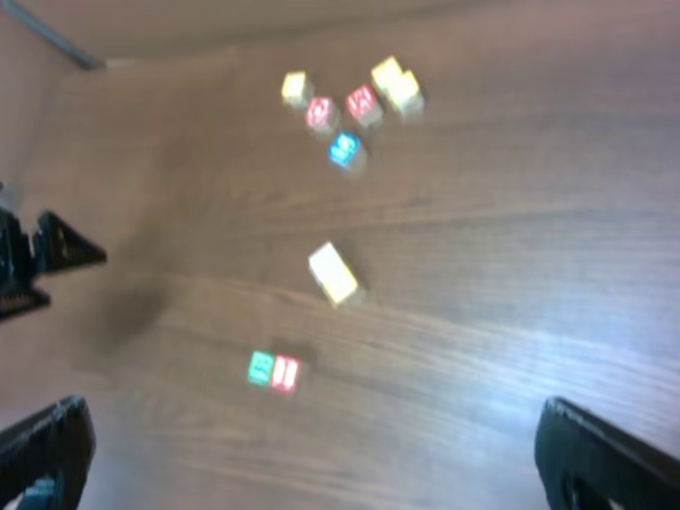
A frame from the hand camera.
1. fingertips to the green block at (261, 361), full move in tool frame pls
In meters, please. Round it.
Move 0.06 m left, 0.24 m down and 0.33 m forward.
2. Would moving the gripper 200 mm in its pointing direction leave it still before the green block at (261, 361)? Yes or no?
yes
